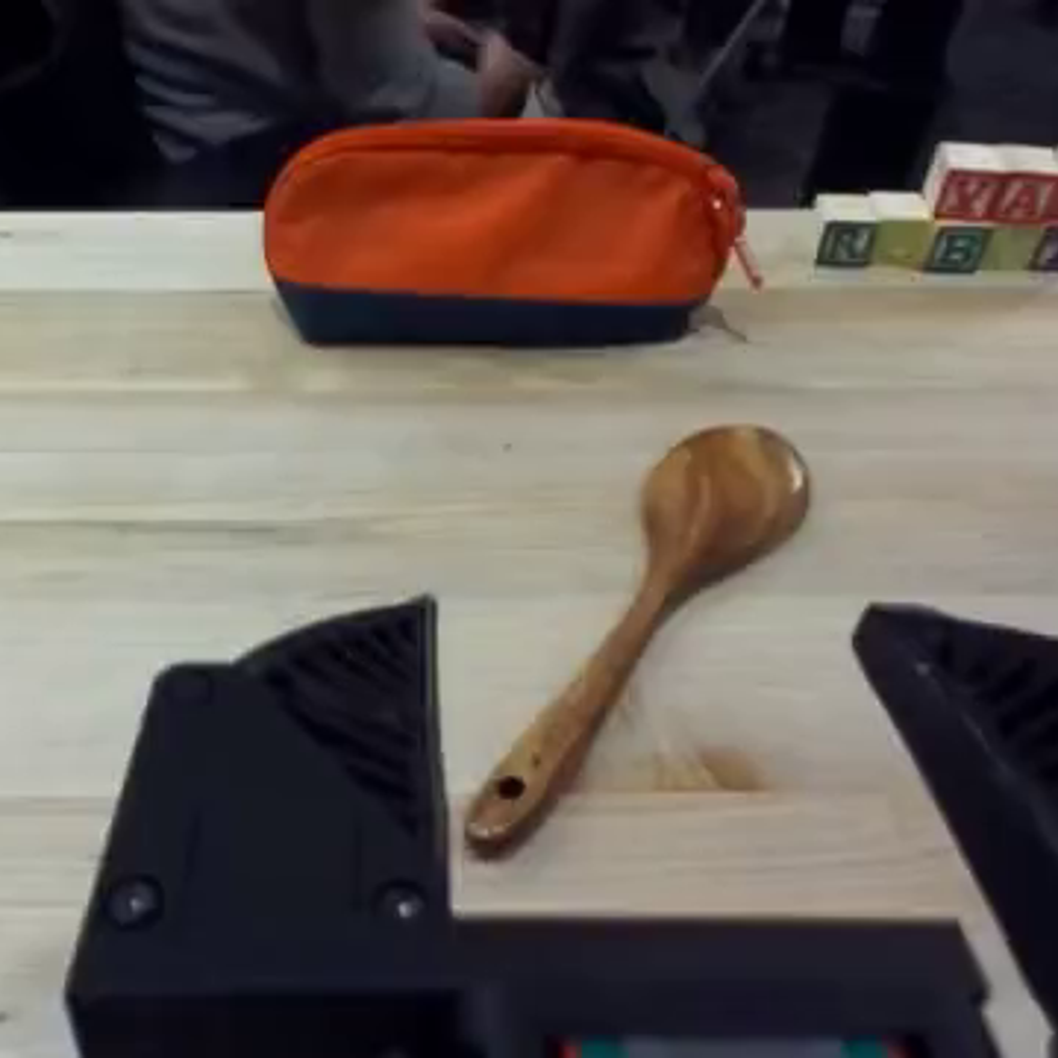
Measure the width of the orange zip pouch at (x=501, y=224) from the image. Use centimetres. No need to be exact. Roughly 11 centimetres.
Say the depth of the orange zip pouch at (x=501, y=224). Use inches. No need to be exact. About 21 inches.
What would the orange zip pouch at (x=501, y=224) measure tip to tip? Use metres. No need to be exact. About 0.24 metres.
